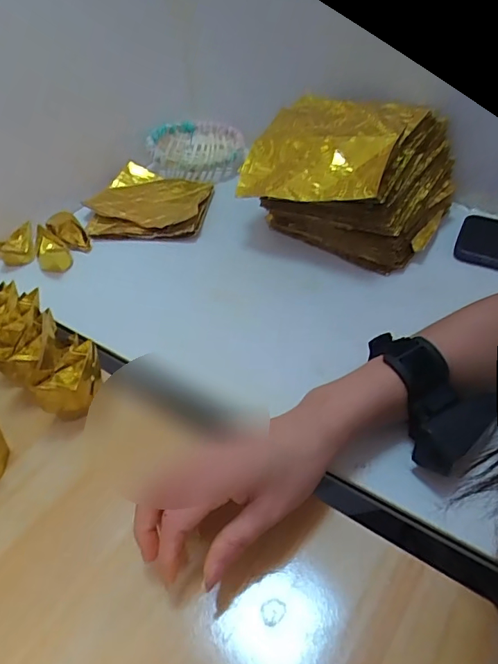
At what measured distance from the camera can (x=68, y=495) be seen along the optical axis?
0.362 metres

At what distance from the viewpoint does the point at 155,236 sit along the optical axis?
0.557 m

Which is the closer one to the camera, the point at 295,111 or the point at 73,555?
the point at 73,555

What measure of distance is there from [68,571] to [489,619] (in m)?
0.262

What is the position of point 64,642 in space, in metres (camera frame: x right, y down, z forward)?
(-0.111, 0.188, 0.298)

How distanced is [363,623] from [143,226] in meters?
0.445

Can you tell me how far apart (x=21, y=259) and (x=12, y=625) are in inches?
14.32

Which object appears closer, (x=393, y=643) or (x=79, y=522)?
(x=393, y=643)

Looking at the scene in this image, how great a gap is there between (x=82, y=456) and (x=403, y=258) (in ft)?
1.121

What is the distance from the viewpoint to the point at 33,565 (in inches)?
12.90

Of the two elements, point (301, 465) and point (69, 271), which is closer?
point (301, 465)

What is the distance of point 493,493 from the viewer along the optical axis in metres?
0.318

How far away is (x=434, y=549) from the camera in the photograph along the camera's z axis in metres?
0.327

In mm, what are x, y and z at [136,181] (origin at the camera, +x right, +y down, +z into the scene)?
(-144, -192, 633)

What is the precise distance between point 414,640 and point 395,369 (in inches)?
6.43

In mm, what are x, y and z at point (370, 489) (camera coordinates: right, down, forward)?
(85, 110, 344)

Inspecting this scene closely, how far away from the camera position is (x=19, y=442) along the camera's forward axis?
39.5 cm

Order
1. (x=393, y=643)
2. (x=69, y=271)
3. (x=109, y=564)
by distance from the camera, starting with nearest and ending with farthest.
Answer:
1. (x=393, y=643)
2. (x=109, y=564)
3. (x=69, y=271)

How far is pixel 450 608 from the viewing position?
0.293 m

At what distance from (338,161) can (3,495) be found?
15.75 inches

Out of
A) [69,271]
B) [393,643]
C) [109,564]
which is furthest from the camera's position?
[69,271]

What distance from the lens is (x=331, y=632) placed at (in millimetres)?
296

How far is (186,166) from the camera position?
62.1 centimetres
